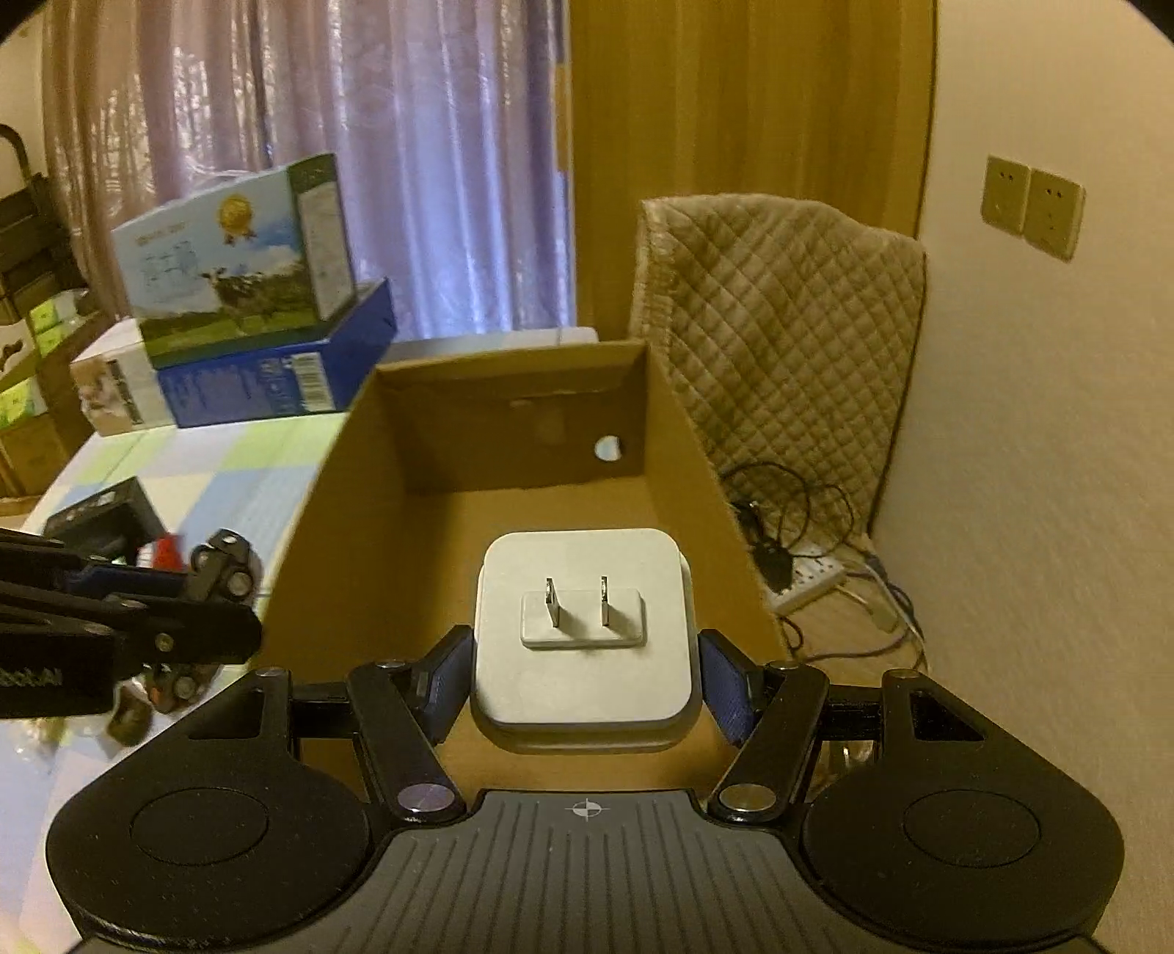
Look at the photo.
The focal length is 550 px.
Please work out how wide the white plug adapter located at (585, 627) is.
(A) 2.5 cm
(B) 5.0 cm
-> B
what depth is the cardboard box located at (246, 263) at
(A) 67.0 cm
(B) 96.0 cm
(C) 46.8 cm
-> C
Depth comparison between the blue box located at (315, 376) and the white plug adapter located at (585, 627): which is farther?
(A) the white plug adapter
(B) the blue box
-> B
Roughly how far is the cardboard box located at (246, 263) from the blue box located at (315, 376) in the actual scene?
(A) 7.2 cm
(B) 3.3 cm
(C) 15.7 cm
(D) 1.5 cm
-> C
